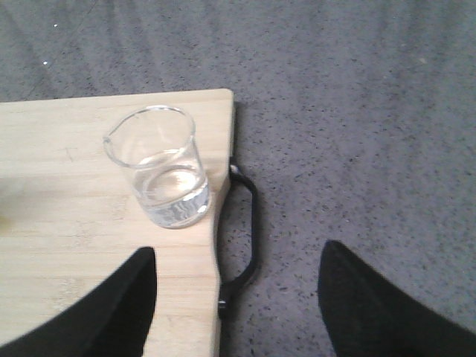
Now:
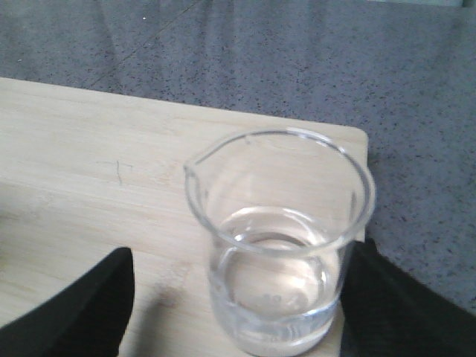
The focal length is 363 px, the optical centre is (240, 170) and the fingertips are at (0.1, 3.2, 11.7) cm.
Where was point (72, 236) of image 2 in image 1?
[50, 198]
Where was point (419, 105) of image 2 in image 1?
[275, 59]
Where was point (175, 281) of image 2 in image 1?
[120, 206]
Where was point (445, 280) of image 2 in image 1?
[281, 170]
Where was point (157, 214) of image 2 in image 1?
[100, 174]
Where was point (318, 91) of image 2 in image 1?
[205, 63]
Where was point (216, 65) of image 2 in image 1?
[124, 57]
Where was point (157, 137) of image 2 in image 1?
[89, 125]
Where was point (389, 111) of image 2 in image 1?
[255, 69]
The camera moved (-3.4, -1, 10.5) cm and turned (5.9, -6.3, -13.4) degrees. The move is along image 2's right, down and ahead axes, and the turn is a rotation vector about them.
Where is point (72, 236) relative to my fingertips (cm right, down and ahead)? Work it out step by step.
In image 1: (50, 198)
Lens distortion: small
Without the rotation = (50, 198) rotated by (-5.9, 6.3, 13.4) degrees = (91, 195)
Disparity in y = 195 - 236 = -41 px
Pixels from centre = 195 - 170 = 25 px
Depth = (focal length * move down - pixels from centre * move ahead) / disparity = (363 * (-1) - 25 * 10.5) / (-41) = (-363 - 262.5) / (-41) = -625.5 / (-41) = 15.3 cm
Right of the camera = (x - centre x) * depth / focal length = (72 - 240) * 15.3 / 363 = -7.1 cm
Down from the camera = (y - centre y) * depth / focal length = (236 - 170) * 15.3 / 363 = 2.8 cm
From the fingertips = (right, down, depth) - fingertips = (-7.1, 2.8, 15.3) - (0.1, 3.2, 11.7) = (-7.2, -0.4, 3.6) cm
Between the fingers? no
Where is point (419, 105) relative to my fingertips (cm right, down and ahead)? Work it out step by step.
In image 1: (275, 59)
Lens distortion: small
Without the rotation = (275, 59) rotated by (-5.9, 6.3, 13.4) degrees = (335, 112)
Disparity in x = 335 - 419 = -84 px
Pixels from centre = 335 - 240 = 95 px
Depth = (focal length * move right - pixels from centre * move ahead) / disparity = (363 * (-3.4) - 95 * 10.5) / (-84) = (-1234.2 - 997.5) / (-84) = -2231.7 / (-84) = 26.6 cm
Right of the camera ~ 12.9 cm
Down from the camera ~ -4.7 cm
From the fingertips = (right, down, depth) - fingertips = (12.9, -4.7, 26.6) - (0.1, 3.2, 11.7) = (12.8, -7.9, 14.9) cm
Between the fingers? no
